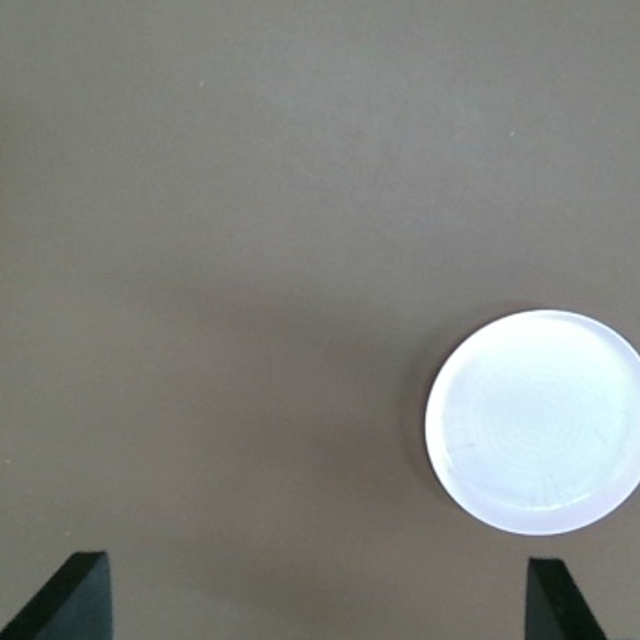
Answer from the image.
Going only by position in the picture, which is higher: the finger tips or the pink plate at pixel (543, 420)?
The pink plate at pixel (543, 420).
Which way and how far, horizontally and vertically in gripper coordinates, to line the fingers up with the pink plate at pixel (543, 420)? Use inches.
6.0 in to the right / 2.8 in down.
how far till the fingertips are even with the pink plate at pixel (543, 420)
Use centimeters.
39.8 cm.
